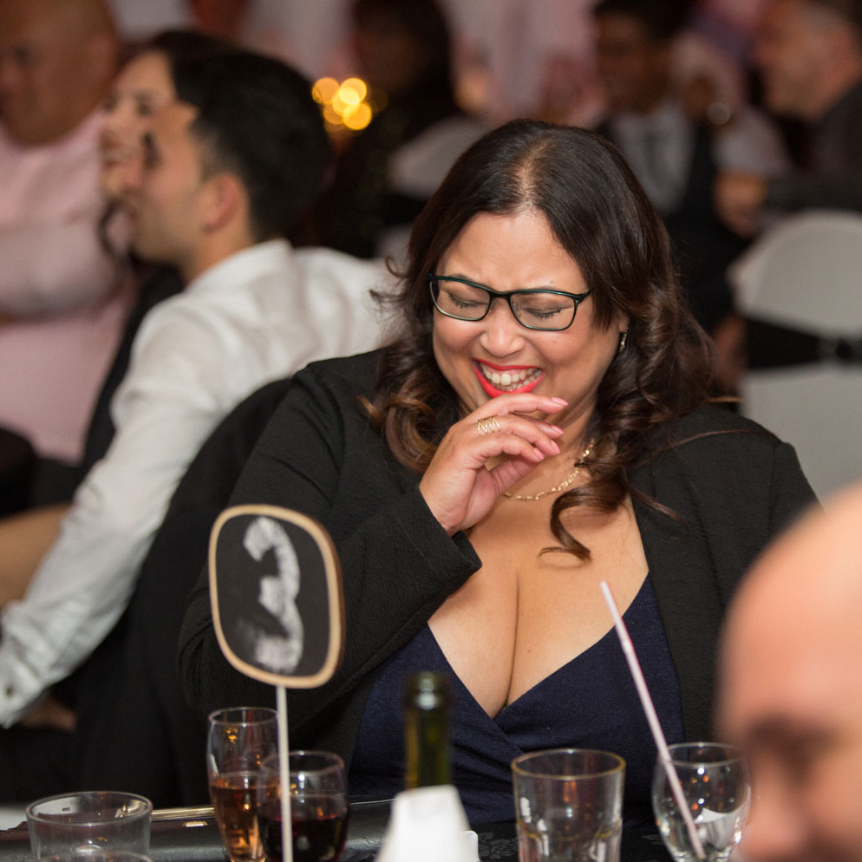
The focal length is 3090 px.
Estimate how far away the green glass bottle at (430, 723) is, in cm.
182.7
